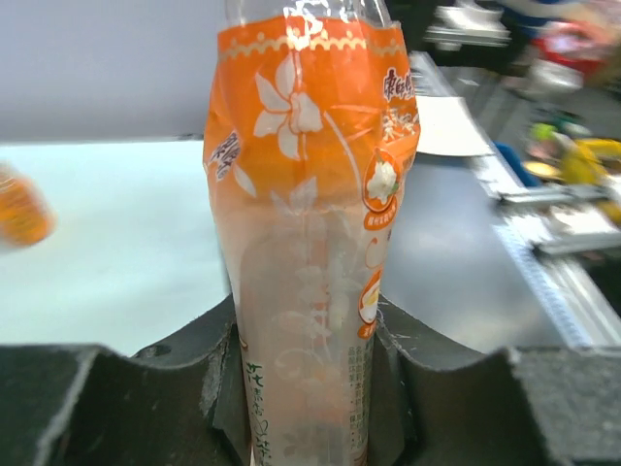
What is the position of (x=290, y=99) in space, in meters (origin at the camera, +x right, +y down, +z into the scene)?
(-0.004, -0.026, 0.072)

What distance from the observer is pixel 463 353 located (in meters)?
0.08

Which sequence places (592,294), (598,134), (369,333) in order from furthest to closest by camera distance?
(598,134), (592,294), (369,333)

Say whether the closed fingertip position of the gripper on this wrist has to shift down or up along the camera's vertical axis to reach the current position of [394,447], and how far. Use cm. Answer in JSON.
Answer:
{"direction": "down", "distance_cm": 3.3}

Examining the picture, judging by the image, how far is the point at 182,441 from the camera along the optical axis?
70 millimetres

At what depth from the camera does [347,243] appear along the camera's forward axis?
84 millimetres

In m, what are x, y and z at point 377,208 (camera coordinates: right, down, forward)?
(0.014, -0.006, 0.082)

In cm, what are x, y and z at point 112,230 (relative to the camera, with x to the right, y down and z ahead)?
(-30.0, -0.8, 56.0)

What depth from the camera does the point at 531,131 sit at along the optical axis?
2.40 meters

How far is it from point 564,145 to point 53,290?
255.5cm

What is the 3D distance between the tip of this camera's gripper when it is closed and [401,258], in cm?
49.5

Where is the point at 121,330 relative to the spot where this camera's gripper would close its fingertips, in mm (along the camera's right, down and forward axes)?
(-240, 102, 325)

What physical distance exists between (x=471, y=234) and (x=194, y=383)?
68.6 centimetres

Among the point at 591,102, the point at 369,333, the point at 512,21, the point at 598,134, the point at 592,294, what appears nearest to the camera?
the point at 369,333

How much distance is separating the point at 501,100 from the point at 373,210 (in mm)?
3008

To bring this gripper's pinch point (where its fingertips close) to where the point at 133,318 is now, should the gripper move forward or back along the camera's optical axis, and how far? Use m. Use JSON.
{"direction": "forward", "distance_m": 0.338}

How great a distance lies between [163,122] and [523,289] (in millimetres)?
726

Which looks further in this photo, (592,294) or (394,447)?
(592,294)

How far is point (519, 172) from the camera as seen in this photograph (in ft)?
4.29

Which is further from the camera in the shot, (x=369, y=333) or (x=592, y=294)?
(x=592, y=294)

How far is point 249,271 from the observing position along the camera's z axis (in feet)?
0.28

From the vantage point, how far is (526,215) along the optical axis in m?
0.75

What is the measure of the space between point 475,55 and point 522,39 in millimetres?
237

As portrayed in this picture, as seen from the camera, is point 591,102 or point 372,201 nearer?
point 372,201

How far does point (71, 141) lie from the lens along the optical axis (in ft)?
2.17

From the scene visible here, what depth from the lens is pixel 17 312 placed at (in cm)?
46.6

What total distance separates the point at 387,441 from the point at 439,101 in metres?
0.93
